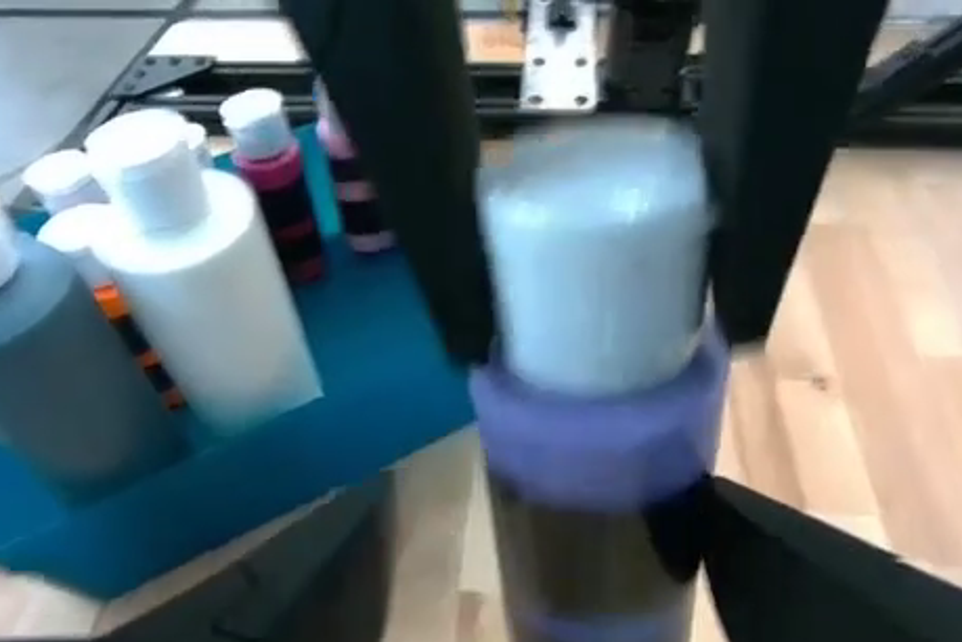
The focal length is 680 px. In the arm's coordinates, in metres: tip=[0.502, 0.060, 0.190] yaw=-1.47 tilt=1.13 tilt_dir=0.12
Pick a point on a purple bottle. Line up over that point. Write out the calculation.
Purple bottle: at (602, 418)
Where the gripper would land: (548, 502)
Error right in the picture ≈ 0.005 m
Error up in the picture ≈ -0.015 m, ignoring height (the point only appears above the landing spot because of the viewpoint)
Picture right, in the arm's axes = (cos(yaw), sin(yaw)) = (cos(-1.47), sin(-1.47)) = (0.101, -0.995)
Picture up, in the arm's axes = (-sin(yaw), cos(yaw)) = (0.995, 0.101)
Move = error right × picture right + error up × picture up = 0.005 × (0.101, -0.995) + (-0.015) × (0.995, 0.101) = (-0.014, -0.006) m
New position = tip + move = (0.502, 0.060) + (-0.014, -0.006) = (0.488, 0.054) m
Distance to move = √((-0.014)² + (-0.006)²) = 0.015 m
Lined up before the move (within 0.02 m)? 0.015 < 0.02, so yes
